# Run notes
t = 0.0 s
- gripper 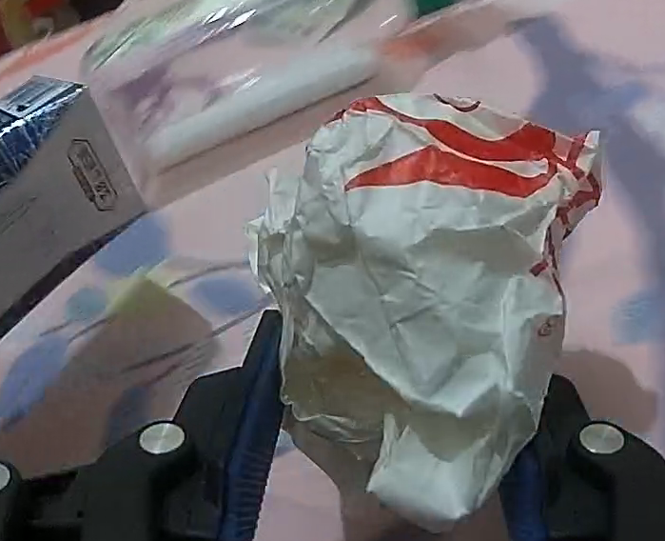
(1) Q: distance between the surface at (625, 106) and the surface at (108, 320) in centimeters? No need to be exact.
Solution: 22
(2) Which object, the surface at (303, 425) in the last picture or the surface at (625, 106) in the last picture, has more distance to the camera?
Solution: surface at (625, 106) in the last picture
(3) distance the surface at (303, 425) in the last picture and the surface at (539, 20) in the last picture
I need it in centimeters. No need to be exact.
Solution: 24
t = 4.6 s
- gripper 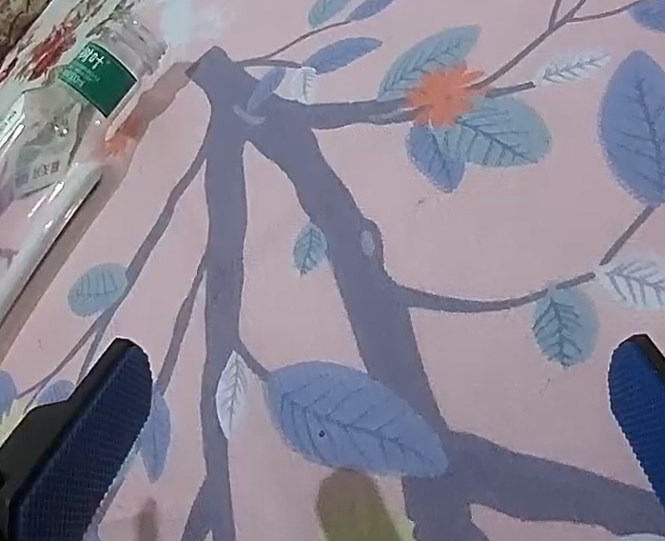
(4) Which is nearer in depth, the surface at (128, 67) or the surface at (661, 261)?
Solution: surface at (661, 261)
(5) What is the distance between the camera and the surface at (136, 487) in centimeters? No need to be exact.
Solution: 18
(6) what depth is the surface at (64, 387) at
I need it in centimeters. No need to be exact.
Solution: 23
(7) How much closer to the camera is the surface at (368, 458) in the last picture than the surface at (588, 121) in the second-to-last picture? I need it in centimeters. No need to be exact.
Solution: 6
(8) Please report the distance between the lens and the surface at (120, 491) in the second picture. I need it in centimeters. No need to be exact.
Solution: 18
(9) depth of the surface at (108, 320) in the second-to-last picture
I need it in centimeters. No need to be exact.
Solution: 21
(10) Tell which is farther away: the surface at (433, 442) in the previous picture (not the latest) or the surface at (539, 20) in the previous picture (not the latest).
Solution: surface at (539, 20) in the previous picture (not the latest)
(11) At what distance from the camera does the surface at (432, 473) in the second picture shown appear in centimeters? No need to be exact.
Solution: 13
